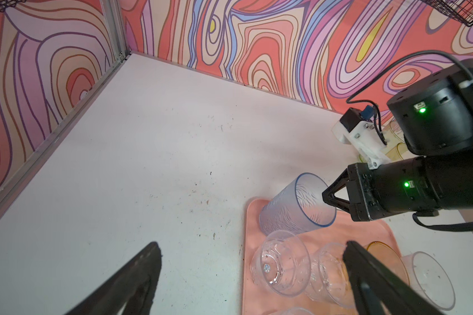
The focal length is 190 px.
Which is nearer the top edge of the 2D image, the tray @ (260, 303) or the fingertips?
the fingertips
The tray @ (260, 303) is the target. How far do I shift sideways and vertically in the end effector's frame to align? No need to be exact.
0.02 m to the right, 0.28 m down
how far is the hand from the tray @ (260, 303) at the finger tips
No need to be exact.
0.30 m
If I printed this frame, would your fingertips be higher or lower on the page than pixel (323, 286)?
higher
